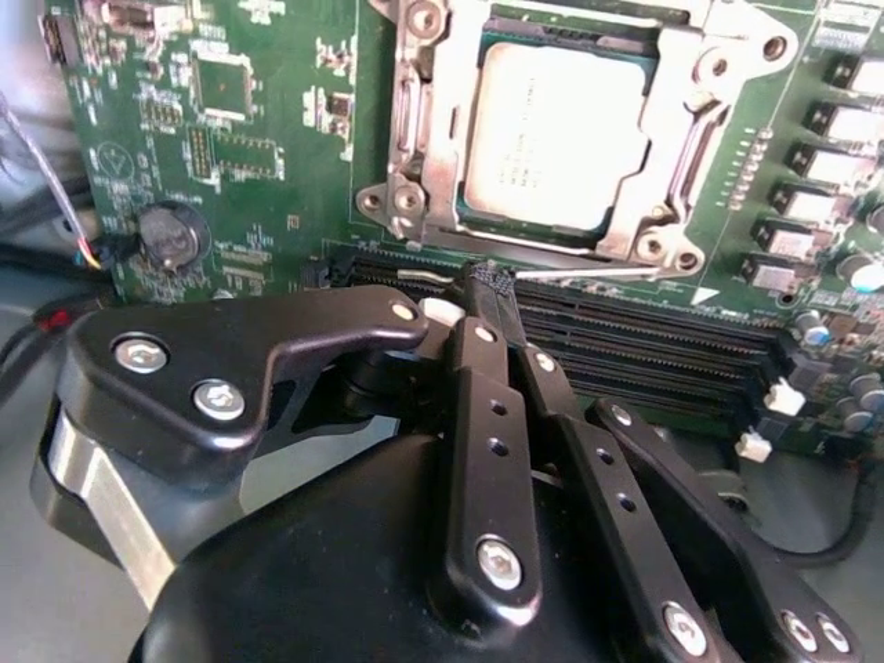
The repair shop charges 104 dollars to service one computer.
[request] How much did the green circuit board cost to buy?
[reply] Can't tell from the photo
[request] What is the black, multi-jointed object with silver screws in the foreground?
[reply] It is a robotic gripper or hand.
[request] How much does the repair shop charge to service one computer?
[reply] The repair shop charges 104 dollars.
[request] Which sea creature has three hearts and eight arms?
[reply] The octopus
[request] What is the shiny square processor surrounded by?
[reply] A silver metal frame
[request] will need to grip the coin battery at column 173, row 239, how wide is it
[reply] 0.024 metres.
